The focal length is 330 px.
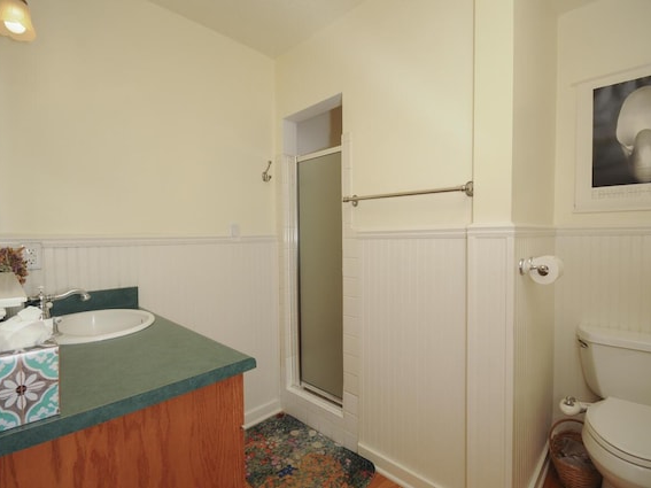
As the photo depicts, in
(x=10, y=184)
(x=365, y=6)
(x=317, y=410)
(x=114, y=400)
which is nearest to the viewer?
(x=114, y=400)

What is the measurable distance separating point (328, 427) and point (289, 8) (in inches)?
98.5

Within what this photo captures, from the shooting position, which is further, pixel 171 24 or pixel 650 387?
pixel 171 24

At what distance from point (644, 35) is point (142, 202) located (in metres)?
2.64

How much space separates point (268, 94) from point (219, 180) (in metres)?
0.77

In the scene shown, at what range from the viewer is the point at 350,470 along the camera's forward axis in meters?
1.78

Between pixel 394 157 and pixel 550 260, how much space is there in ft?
2.78

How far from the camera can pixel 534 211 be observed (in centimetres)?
156

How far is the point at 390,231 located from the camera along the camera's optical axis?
5.55 ft

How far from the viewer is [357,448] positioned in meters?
1.90

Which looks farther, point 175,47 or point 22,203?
point 175,47

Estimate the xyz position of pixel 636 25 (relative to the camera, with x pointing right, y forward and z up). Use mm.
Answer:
(1496, 1589, 1049)

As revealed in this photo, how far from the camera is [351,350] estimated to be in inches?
76.1

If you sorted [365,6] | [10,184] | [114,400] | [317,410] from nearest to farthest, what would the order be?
1. [114,400]
2. [10,184]
3. [365,6]
4. [317,410]

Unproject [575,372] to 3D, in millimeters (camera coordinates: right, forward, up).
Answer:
(1368, 1806, -703)

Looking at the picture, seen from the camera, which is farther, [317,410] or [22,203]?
[317,410]

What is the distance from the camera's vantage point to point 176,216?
6.33 ft

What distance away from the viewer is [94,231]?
1649 mm

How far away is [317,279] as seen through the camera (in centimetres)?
233

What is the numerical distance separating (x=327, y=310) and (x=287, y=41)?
1814 mm

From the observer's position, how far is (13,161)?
4.69ft

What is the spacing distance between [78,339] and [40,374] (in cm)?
52

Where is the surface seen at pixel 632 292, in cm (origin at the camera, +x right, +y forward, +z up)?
(152, 164, -24)
